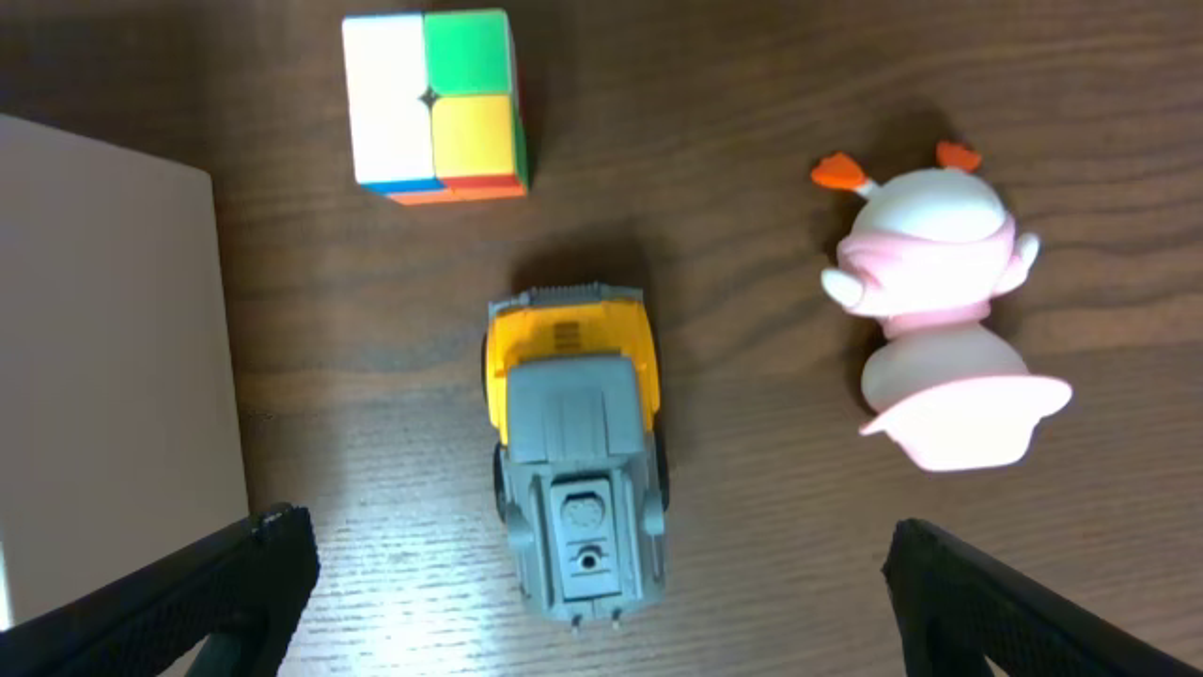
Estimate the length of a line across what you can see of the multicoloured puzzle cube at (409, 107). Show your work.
Actual size ≈ 5.2 cm
Edges: (349, 113), (518, 99)
Apparent size = √((518 - 349)² + (113 - 99)²) = 170 px
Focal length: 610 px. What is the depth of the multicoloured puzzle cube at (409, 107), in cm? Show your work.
Distance = focal length · actual size / apparent size = 610 · 5.2 / 170 = 18.7 cm
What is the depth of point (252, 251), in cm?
23.6
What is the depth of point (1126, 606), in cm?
26.0
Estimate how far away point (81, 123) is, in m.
0.230
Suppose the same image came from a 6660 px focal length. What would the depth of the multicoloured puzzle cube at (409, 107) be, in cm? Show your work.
Distance = focal length · actual size / apparent size = 6660 · 5.2 / 170 = 203.7 cm
